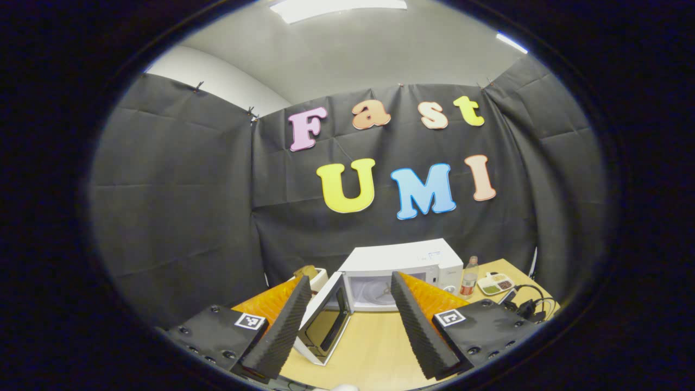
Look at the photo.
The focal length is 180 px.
> Of the surface at (366, 199) and the surface at (319, 92), which one is farther from the camera? Tell me briefly.
The surface at (319, 92) is the farther one.
> Could you estimate how far the surface at (481, 192) is from the camera? Report lengths in inches. Tell me briefly.
33 inches, roughly.
> Please determine whether the surface at (341, 89) is closer to the camera than the surface at (465, 291).
no
> Work out how far the surface at (215, 139) is from the camera's viewpoint. Report lengths in inches. Tell me briefly.
Looks like 33 inches.
